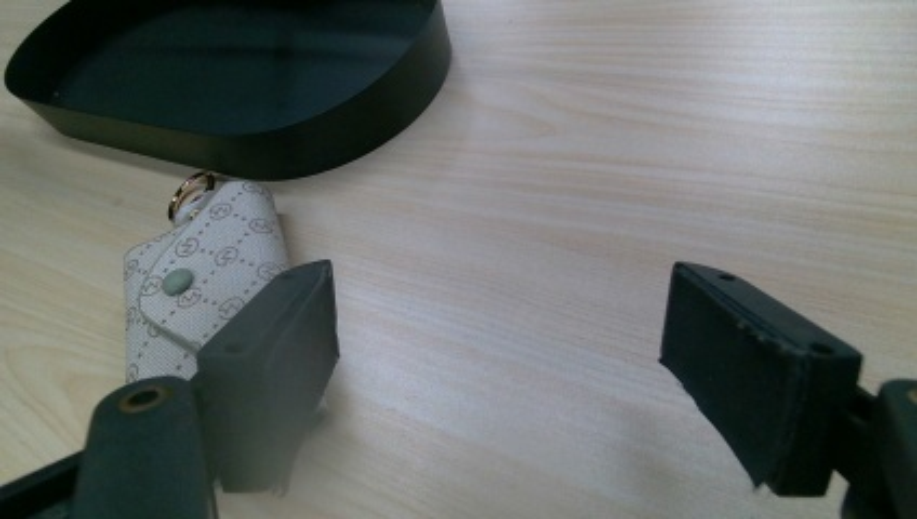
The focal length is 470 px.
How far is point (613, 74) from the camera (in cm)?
21.4
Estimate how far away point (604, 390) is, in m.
0.139
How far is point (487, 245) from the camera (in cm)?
17.7
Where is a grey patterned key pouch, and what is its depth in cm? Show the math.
Location: (200, 282)
Endpoints: (125, 353), (267, 192)
Apparent size = √((267 − 125)² + (353 − 192)²) = 215 px
True size ≈ 7.6 cm
Depth = focal length × true size / apparent size = 470 × 7.6 / 215 = 16.6 cm
